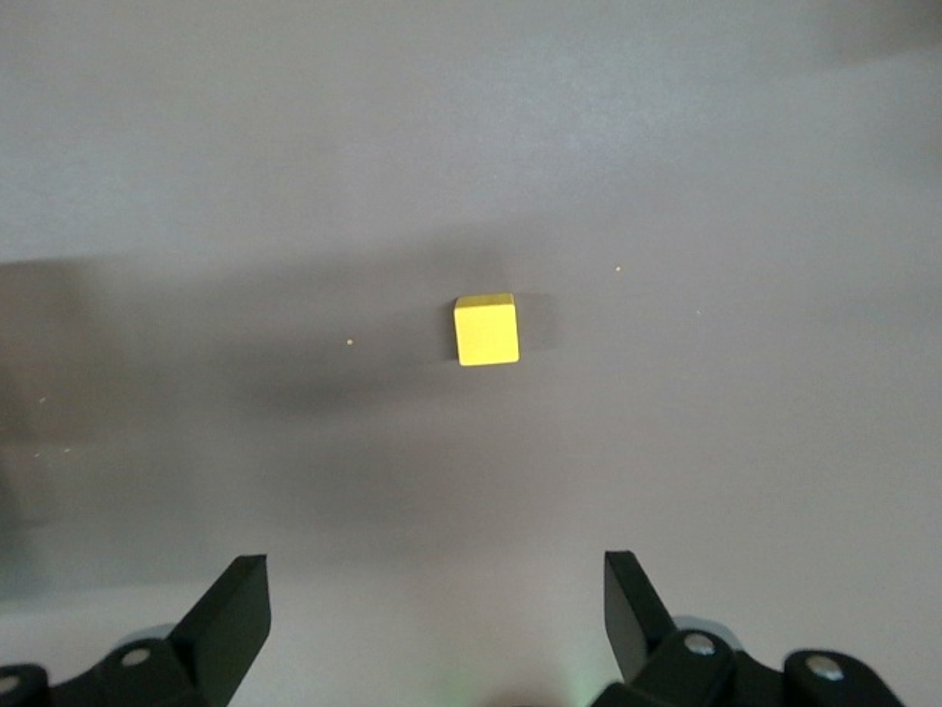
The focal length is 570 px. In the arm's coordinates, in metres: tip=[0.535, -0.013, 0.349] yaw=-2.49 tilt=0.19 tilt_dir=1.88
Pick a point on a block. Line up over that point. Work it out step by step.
Block: pixel (486, 329)
Going straight down, the gripper lands at: (481, 319)
Error right in the image ~ 0.005 m
Error up in the image ~ -0.009 m
Image right, in the arm's axes = (cos(yaw), sin(yaw)) = (cos(-2.49), sin(-2.49)) = (-0.795, -0.606)
Image up, in the arm's axes = (-sin(yaw), cos(yaw)) = (0.606, -0.795)
Move = error right * image right + error up * image up = 0.005 * (-0.795, -0.606) + (-0.009) * (0.606, -0.795) = (-0.009, 0.004) m
Goal = tip + move = (0.535, -0.013) + (-0.009, 0.004) = (0.526, -0.009) m
Length of the move = sqrt((-0.009)**2 + 0.004**2) = 0.010 m
Lined up before moving (within 0.02 m)? 0.010 < 0.02, so yes
